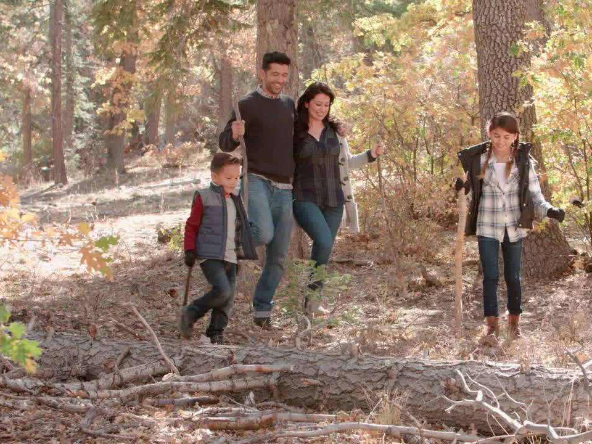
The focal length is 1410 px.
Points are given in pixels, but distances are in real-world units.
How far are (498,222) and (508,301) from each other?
63 centimetres

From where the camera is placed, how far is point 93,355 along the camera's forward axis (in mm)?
8786

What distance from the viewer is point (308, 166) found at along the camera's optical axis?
1114 centimetres

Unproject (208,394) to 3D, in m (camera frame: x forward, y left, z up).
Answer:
(8.10, 0.50, -1.00)

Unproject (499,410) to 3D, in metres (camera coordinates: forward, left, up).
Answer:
(6.94, -1.01, -0.93)

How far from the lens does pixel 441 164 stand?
757 inches

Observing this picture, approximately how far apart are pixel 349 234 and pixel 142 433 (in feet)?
46.0

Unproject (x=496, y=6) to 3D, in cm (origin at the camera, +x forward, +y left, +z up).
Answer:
(1549, -221, 238)

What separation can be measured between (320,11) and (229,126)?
7.92 m

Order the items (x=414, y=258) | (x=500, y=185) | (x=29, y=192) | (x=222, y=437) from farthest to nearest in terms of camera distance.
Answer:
1. (x=29, y=192)
2. (x=414, y=258)
3. (x=500, y=185)
4. (x=222, y=437)

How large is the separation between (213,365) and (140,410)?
85cm

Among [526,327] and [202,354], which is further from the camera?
[526,327]

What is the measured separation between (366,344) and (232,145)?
1930 mm

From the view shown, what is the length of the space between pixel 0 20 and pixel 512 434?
41.4 meters

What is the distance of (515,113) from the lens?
15340 millimetres

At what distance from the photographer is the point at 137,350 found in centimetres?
874

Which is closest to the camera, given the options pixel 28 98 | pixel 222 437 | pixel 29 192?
pixel 222 437

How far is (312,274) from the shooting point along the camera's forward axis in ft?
34.4

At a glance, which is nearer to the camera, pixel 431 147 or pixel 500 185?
pixel 500 185

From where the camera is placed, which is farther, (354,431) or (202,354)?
(202,354)

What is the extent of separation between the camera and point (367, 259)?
18160 mm

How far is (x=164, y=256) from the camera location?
18.3 meters

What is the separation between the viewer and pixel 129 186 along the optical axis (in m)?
40.0
